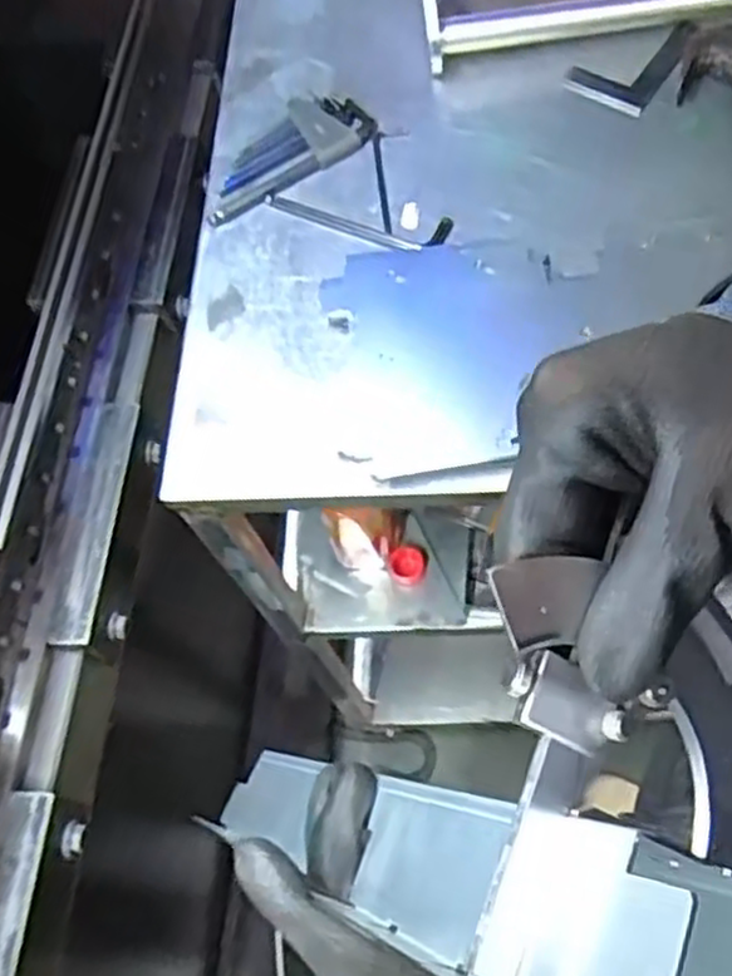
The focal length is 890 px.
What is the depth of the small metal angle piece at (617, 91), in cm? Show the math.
Edge pixels: (565, 81), (695, 28)
Real size ≈ 12.7 cm
Size in the image = √((695 - 565)² + (81 - 28)²) = 140 px
Depth = focal length · real size / size in the image = 890 · 12.7 / 140 = 80.7 cm
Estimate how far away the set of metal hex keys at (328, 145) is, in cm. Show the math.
Edge pixels: (218, 195), (454, 224)
Real size ≈ 20.5 cm
Size in the image = √((454 - 218)² + (224 - 195)²) = 238 px
Depth = focal length · real size / size in the image = 890 · 20.5 / 238 = 76.7 cm
